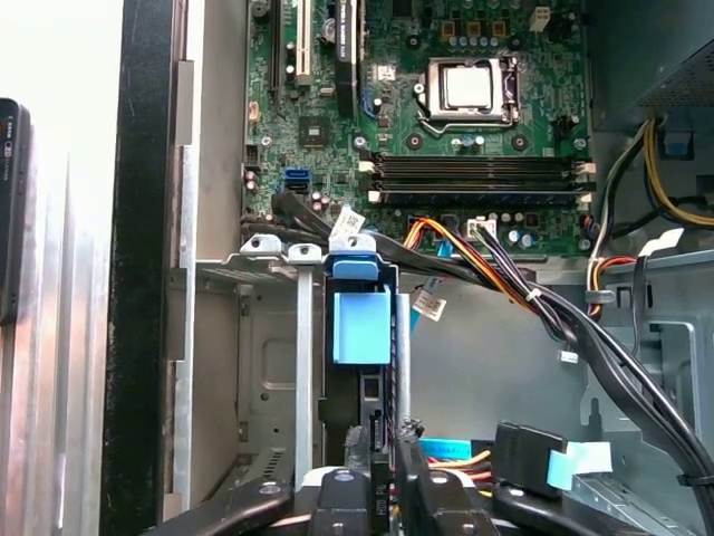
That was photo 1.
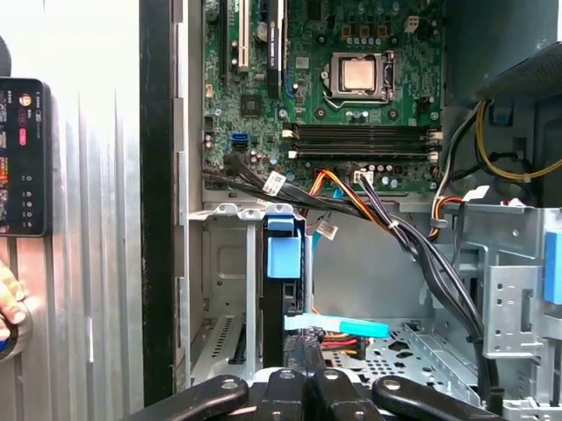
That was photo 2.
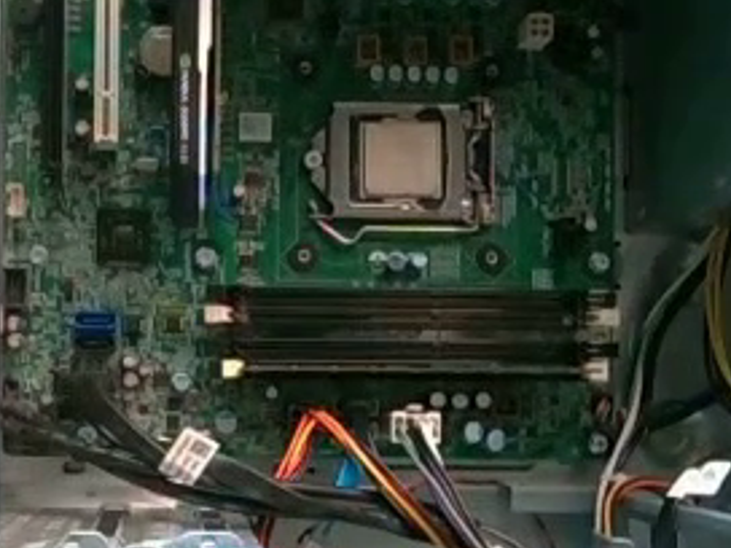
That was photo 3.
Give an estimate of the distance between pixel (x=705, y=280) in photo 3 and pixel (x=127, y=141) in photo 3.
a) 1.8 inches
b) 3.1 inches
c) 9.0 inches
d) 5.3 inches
c
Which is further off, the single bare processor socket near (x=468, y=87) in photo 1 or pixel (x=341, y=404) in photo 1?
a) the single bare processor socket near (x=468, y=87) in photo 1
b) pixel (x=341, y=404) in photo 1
a
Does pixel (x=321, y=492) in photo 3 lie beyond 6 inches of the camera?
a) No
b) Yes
b
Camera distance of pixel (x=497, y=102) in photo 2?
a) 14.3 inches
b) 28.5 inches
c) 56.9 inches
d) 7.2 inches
a
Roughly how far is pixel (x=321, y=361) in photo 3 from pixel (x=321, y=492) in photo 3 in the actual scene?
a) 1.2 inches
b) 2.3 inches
b
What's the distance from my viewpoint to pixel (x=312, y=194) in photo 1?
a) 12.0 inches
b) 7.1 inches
a
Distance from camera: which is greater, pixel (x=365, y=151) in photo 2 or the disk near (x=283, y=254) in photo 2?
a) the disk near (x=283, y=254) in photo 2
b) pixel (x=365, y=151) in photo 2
b
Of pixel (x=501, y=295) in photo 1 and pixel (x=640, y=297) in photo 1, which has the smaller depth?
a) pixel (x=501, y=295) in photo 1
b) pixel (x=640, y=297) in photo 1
b
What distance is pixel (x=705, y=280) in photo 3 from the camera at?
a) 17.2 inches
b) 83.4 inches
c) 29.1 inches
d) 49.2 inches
a
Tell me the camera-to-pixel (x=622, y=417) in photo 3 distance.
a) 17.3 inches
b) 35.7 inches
a
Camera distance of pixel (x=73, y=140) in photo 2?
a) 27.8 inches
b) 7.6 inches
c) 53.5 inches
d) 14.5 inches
d
